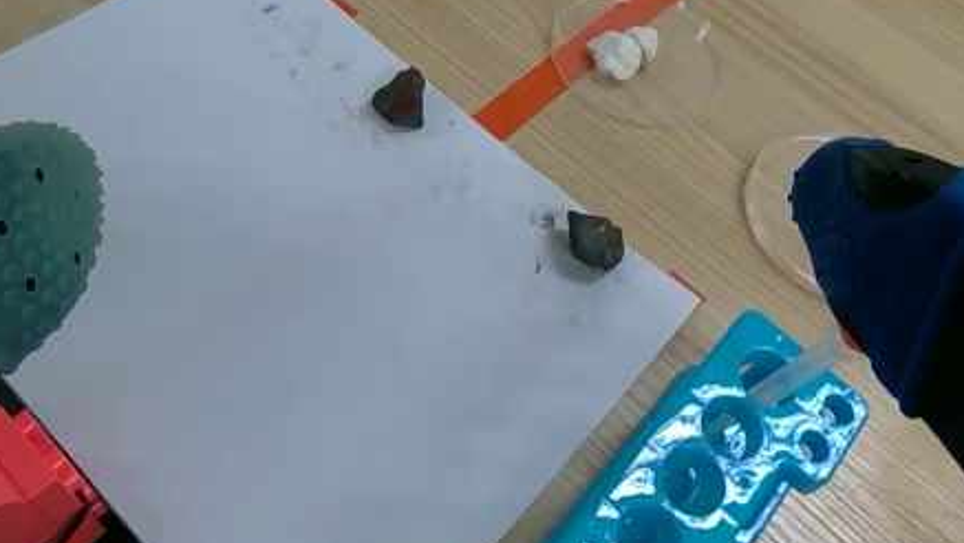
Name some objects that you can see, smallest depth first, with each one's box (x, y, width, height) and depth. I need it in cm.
dark rock: [567, 210, 57, 62], 36.1 cm
dark rock: [371, 68, 55, 62], 38.8 cm
clear petri dish: [743, 135, 95, 159], 41.2 cm
white rock: [587, 31, 57, 51], 43.1 cm

